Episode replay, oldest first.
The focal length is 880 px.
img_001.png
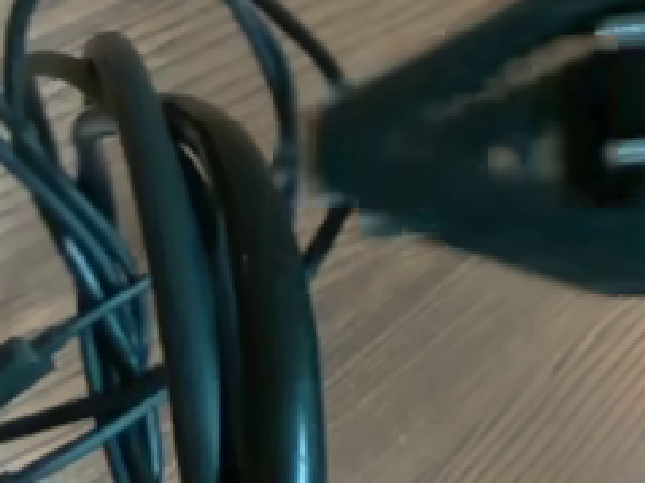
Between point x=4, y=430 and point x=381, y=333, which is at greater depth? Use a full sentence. Of point x=4, y=430 and point x=381, y=333, the more distant from the viewpoint is point x=381, y=333.
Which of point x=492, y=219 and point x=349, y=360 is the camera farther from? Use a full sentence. Looking at point x=492, y=219 and point x=349, y=360, the one further back is point x=349, y=360.
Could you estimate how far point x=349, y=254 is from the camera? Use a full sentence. Seen from the camera, point x=349, y=254 lies at a depth of 45.7 cm.
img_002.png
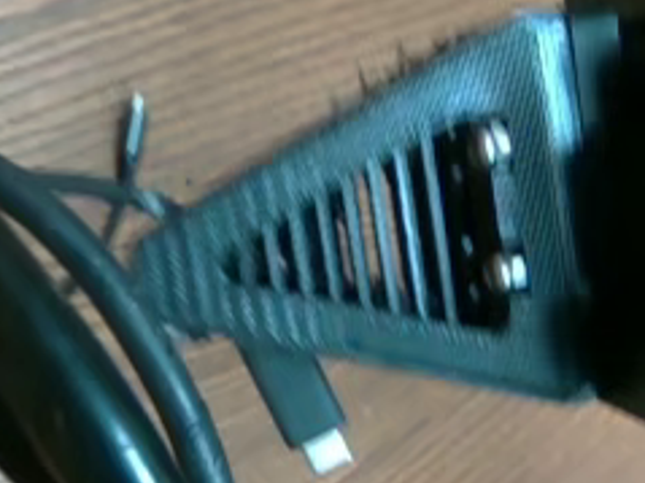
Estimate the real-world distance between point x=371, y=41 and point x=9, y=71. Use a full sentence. Taking depth into account, point x=371, y=41 and point x=9, y=71 are 22.0 cm apart.
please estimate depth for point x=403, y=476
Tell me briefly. The distance from the camera to point x=403, y=476 is 49.2 cm.
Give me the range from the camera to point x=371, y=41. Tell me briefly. The picture puts point x=371, y=41 at a depth of 51.4 cm.
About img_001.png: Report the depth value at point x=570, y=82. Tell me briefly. Point x=570, y=82 lies at roughly 15.9 cm from the camera.
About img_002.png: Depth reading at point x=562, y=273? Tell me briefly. The scene depth at point x=562, y=273 is 14.9 cm.
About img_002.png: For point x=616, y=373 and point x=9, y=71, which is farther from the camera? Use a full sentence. Of point x=616, y=373 and point x=9, y=71, the one farther from the camera is point x=9, y=71.
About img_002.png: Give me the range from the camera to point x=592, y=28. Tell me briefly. The range from the camera to point x=592, y=28 is 14.9 cm.
